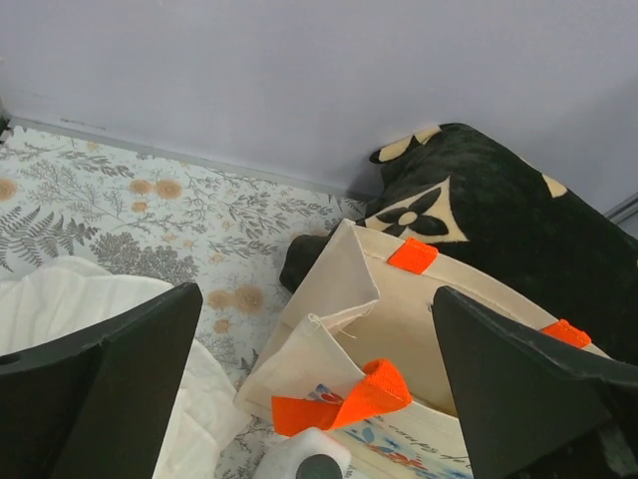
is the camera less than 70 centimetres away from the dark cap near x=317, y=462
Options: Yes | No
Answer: Yes
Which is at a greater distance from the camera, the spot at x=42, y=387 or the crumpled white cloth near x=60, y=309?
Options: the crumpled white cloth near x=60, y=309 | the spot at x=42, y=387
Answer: the crumpled white cloth near x=60, y=309
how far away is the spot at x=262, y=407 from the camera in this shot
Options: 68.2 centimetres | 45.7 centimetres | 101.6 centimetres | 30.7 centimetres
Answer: 45.7 centimetres
